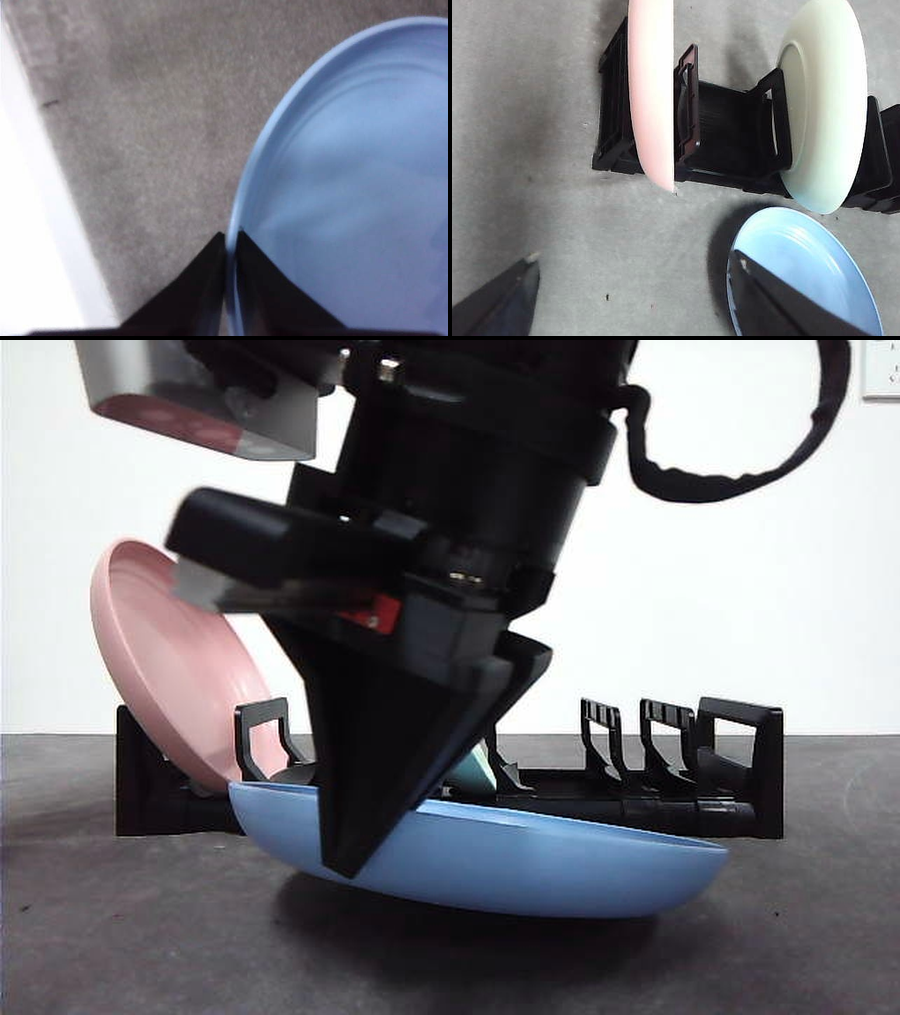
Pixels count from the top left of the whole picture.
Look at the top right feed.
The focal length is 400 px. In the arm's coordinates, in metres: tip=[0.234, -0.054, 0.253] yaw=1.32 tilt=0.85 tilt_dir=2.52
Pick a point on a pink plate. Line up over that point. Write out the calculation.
Pink plate: pixel (650, 71)
Spot straight below the gripper: (528, 316)
Gap right in the picture ≈ 0.035 m
Gap up in the picture ≈ 0.126 m
Picture right, in the arm's axes = (cos(yaw), sin(yaw)) = (cos(1.32), sin(1.32)) = (0.248, 0.969)
Picture up, in the arm's axes = (-sin(yaw), cos(yaw)) = (-0.969, 0.248)
Move = gap right × picture right + gap up × picture up = 0.035 × (0.248, 0.969) + 0.126 × (-0.969, 0.248) = (-0.113, 0.065) m
Target = tip + move = (0.234, -0.054) + (-0.113, 0.065) = (0.121, 0.011) m
Distance to move = √((-0.113)² + 0.065²) = 0.130 m
Lined up already (within 0.02 m)? 0.130 ≥ 0.02, so no
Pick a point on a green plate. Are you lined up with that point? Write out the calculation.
Green plate: pixel (822, 98)
Spot straight below the gripper: (528, 316)
Gap right in the picture ≈ 0.180 m
Gap up in the picture ≈ 0.145 m
Picture right, in the arm's axes = (cos(yaw), sin(yaw)) = (cos(1.32), sin(1.32)) = (0.248, 0.969)
Picture up, in the arm's axes = (-sin(yaw), cos(yaw)) = (-0.969, 0.248)
Move = gap right × picture right + gap up × picture up = 0.180 × (0.248, 0.969) + 0.145 × (-0.969, 0.248) = (-0.096, 0.210) m
Target = tip + move = (0.234, -0.054) + (-0.096, 0.210) = (0.138, 0.156) m
Distance to move = √((-0.096)² + 0.210²) = 0.231 m
Lined up (within 0.02 m)? 0.231 ≥ 0.02, so no
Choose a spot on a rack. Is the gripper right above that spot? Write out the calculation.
Rack: pixel (726, 132)
Spot straight below the gripper: (528, 316)
Gap right in the picture ≈ 0.193 m
Gap up in the picture ≈ 0.192 m
Picture right, in the arm's axes = (cos(yaw), sin(yaw)) = (cos(1.32), sin(1.32)) = (0.248, 0.969)
Picture up, in the arm's axes = (-sin(yaw), cos(yaw)) = (-0.969, 0.248)
Move = gap right × picture right + gap up × picture up = 0.193 × (0.248, 0.969) + 0.192 × (-0.969, 0.248) = (-0.138, 0.235) m
Target = tip + move = (0.234, -0.054) + (-0.138, 0.235) = (0.096, 0.181) m
Distance to move = √((-0.138)² + 0.235²) = 0.273 m
Lined up (within 0.02 m)? 0.273 ≥ 0.02, so no
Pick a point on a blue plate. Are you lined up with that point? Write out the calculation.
Blue plate: pixel (805, 264)
Spot straight below the gripper: (528, 316)
Gap right in the picture ≈ 0.290 m
Gap up in the picture ≈ 0.056 m
Picture right, in the arm's axes = (cos(yaw), sin(yaw)) = (cos(1.32), sin(1.32)) = (0.248, 0.969)
Picture up, in the arm's axes = (-sin(yaw), cos(yaw)) = (-0.969, 0.248)
Move = gap right × picture right + gap up × picture up = 0.290 × (0.248, 0.969) + 0.056 × (-0.969, 0.248) = (0.018, 0.295) m
Target = tip + move = (0.234, -0.054) + (0.018, 0.295) = (0.252, 0.241) m
Distance to move = √(0.018² + 0.295²) = 0.296 m
Lined up (within 0.02 m)? 0.296 ≥ 0.02, so no
